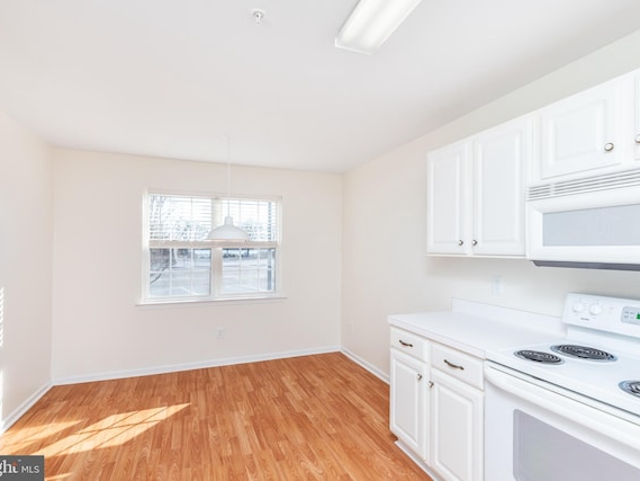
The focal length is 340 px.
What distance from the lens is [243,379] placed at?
3774mm

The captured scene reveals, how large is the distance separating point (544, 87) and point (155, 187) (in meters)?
3.81

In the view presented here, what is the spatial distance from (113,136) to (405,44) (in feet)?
9.29

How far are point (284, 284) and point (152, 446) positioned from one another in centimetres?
236

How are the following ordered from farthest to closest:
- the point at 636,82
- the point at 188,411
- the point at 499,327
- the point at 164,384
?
the point at 164,384 > the point at 188,411 > the point at 499,327 > the point at 636,82

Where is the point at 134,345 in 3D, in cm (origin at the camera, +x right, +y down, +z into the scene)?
(-209, 118, 389)

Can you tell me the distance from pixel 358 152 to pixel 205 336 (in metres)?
2.83

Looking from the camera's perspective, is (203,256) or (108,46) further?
(203,256)

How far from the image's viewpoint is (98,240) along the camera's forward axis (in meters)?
3.77

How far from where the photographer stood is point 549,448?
1391 mm

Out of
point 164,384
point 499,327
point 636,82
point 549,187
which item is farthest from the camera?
point 164,384

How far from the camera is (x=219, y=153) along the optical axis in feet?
12.5

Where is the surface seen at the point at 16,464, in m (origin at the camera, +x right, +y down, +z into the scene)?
(-1.99, 1.47, 2.28)

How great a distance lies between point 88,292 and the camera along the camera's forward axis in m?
3.74

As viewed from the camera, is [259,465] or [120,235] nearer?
[259,465]

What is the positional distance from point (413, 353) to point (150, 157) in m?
3.52

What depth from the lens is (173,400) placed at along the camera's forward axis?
3.25 meters

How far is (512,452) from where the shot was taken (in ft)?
5.09

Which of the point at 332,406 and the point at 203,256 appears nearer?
the point at 332,406

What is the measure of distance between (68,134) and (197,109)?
1.53 metres

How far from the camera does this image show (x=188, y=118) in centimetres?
279

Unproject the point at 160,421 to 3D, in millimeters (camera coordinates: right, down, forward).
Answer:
(-1321, 1500, 2856)

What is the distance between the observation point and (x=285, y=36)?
5.56ft
